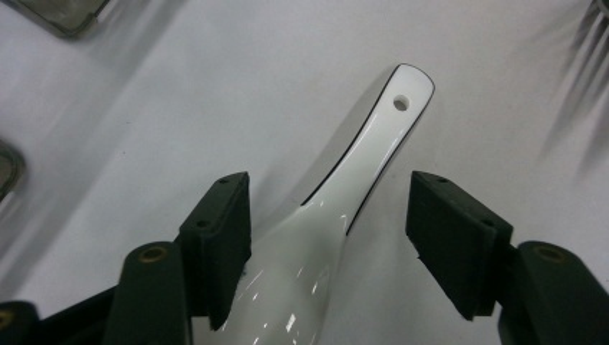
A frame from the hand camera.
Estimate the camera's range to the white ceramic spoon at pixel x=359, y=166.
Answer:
11.9 centimeters
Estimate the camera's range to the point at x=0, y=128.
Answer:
11.7 centimeters
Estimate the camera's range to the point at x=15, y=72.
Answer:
11.9 centimeters
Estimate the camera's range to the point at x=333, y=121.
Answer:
12.2 centimeters
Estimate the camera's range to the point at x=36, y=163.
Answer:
11.6 centimeters
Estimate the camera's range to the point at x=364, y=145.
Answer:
12.0 centimeters
